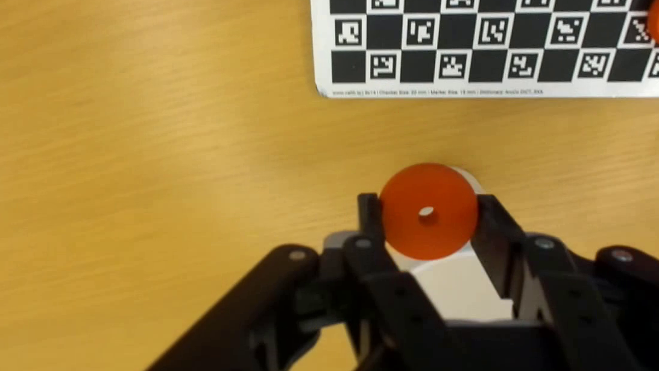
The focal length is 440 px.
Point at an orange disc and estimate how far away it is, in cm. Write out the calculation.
Position in the image: (427, 193)
Edges: (425, 163), (434, 258)
Size in the image = sqrt((434 - 425)^2 + (258 - 163)^2) = 95 px
Real size: about 3.6 cm
Depth = focal length * real size / size in the image = 440 * 3.6 / 95 = 16.7 cm
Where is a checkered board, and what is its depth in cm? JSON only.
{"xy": [457, 20], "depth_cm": 24.1}
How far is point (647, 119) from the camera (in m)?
0.27
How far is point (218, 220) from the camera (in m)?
0.32
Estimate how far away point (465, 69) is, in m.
0.26
